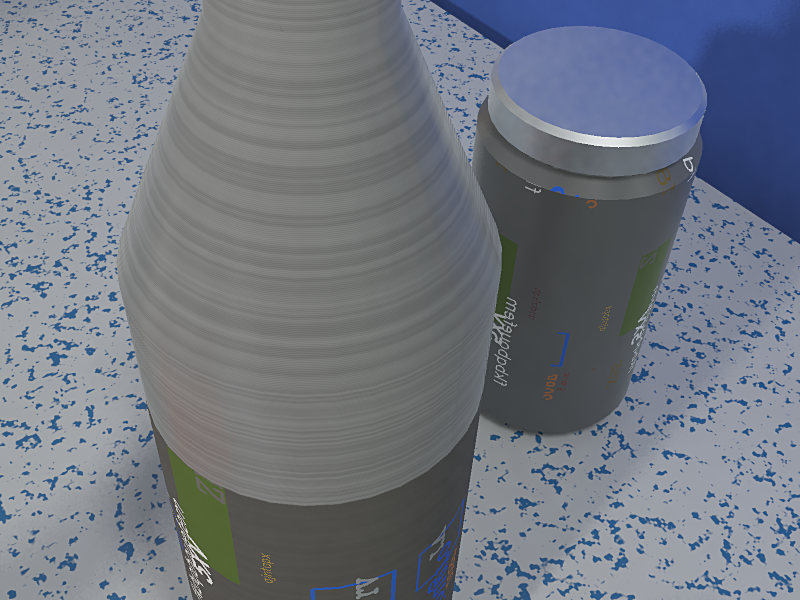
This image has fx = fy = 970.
<question>Is the spot at 696,101 nearer to the camera than the spot at 765,133, or the other way round? Use a full sentence.</question>
<answer>Of the spot at 765,133 and the spot at 696,101, the lower depth value goes to the spot at 696,101.</answer>
<question>What distance separates the jar @ 581,213 from the camera? Use a full sentence.</question>
<answer>From where the picture was taken, the jar @ 581,213 is about 30.8cm away.</answer>
<question>The spot at 774,572 farther than the spot at 654,112 by? Use a full sentence.</question>
<answer>Along the depth axis, the spot at 774,572 lies beyond the spot at 654,112 by 5.1cm.</answer>
<question>Which lies at the greater depth: the spot at 537,322 or the spot at 699,325? Use a full sentence.</question>
<answer>Seen from the camera, of the spot at 537,322 and the spot at 699,325 the further one is the spot at 699,325.</answer>
<question>Measure the spot at 699,325 to the jar @ 581,213, straight line. Use a full sentence.</question>
<answer>Taking depth into account, the spot at 699,325 and the jar @ 581,213 are 16.0cm apart.</answer>
<question>Work out how far the spot at 519,414 is from the camera's viewpoint. Tell me briefly.</question>
<answer>The spot at 519,414 lies at roughly 38.3cm from the camera.</answer>
